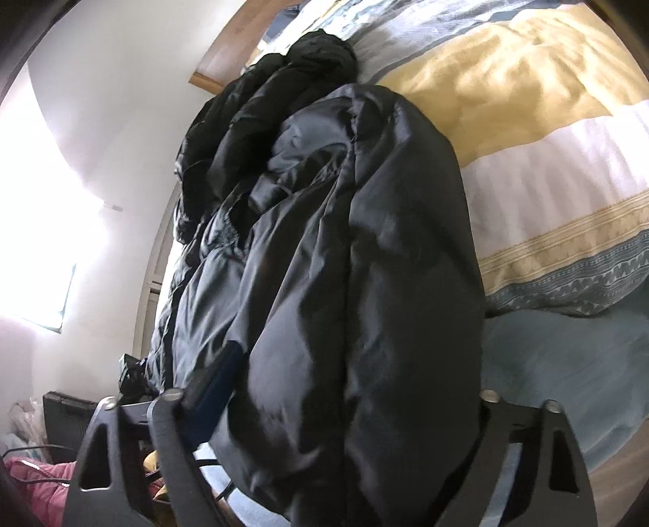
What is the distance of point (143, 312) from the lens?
4.129ft

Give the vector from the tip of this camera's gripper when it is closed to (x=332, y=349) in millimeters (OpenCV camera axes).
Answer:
(0, -13, -53)

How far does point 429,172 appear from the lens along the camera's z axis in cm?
9.2

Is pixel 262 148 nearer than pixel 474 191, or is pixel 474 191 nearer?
pixel 474 191

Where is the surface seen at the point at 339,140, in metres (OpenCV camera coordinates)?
(0.006, -0.091, 0.151)

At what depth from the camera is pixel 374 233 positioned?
0.297 feet

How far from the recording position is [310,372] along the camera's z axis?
0.073 meters

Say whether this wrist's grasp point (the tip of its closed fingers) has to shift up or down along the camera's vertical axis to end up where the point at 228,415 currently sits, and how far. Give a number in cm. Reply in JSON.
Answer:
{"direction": "down", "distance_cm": 1.9}

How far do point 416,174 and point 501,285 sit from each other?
0.071 meters

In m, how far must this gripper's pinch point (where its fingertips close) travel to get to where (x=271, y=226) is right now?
0.081

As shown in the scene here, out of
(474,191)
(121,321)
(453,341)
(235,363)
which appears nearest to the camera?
(453,341)

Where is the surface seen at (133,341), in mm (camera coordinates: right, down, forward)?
(-1235, 412, 1169)

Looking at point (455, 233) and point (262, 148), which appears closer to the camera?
point (455, 233)

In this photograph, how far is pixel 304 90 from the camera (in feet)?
0.715

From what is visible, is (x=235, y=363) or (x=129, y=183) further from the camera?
(x=129, y=183)

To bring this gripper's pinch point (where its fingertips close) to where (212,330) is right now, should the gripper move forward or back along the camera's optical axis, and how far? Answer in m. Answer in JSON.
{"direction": "forward", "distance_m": 0.037}

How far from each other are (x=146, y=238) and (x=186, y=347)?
1.653m

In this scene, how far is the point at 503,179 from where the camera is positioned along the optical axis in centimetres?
10.5

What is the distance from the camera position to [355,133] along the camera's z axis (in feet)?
0.389

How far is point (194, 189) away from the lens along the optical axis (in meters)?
0.273

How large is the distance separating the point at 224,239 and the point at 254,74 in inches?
9.62

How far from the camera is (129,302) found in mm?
1199

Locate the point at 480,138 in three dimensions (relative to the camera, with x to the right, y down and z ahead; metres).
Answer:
(0.094, -0.086, 0.118)

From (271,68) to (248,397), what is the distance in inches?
14.41

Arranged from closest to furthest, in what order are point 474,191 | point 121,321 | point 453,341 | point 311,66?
point 453,341, point 474,191, point 311,66, point 121,321

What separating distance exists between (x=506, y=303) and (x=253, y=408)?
12.7 centimetres

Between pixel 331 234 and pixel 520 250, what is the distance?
9.5cm
